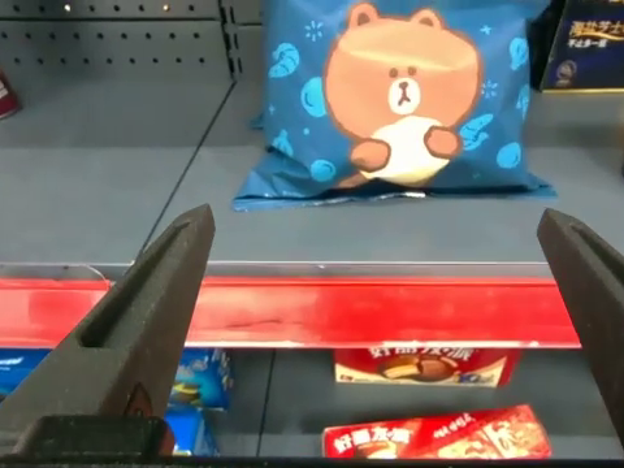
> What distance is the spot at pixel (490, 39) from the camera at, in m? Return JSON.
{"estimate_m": 0.24}
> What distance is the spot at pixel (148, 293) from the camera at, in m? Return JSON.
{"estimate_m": 0.09}
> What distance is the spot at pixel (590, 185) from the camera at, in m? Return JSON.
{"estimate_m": 0.29}
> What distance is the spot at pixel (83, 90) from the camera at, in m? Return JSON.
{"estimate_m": 0.46}
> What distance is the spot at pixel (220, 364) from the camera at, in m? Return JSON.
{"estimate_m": 0.60}
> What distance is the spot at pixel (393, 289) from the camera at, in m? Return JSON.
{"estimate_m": 0.24}
